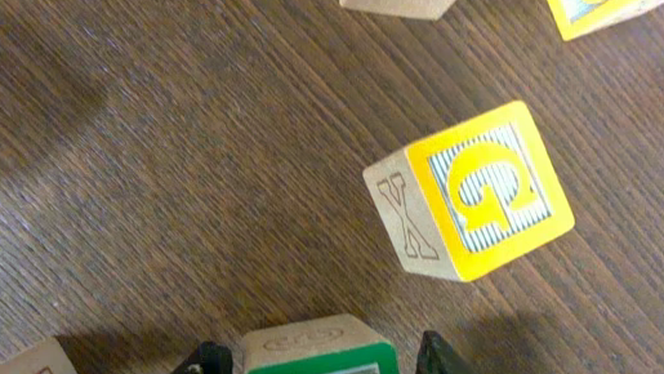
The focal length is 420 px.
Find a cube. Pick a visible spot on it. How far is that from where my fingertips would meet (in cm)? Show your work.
Where the fingertips would meet: pixel (305, 364), depth ≈ 9.5 cm
Cube: pixel (467, 191), depth ≈ 8.6 cm
Forward = object depth − fingertip depth = 8.6 − 9.5 = -0.9 cm
Right of the fingertips ≈ 3.4 cm
Down from the fingertips ≈ -3.9 cm
Straight-line distance = √(forward² + right² + down²) = √((-0.9)² + 3.4² + (-3.9)²) = 5.3 cm
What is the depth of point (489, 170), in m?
0.09
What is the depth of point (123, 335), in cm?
10.4
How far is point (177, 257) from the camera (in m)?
0.11
